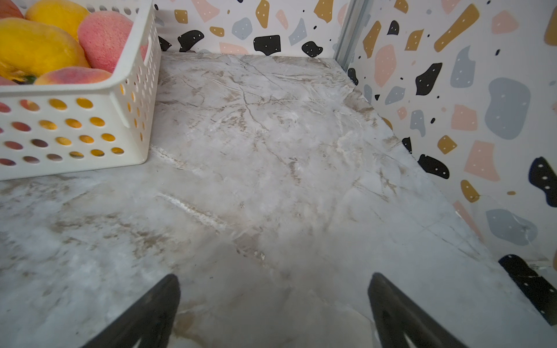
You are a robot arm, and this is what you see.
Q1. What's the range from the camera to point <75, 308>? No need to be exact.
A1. 12 centimeters

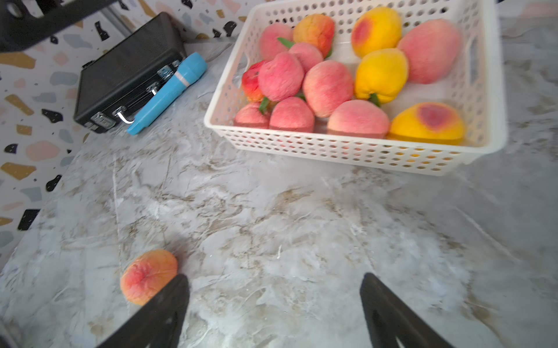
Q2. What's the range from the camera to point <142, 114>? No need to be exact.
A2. 44 centimeters

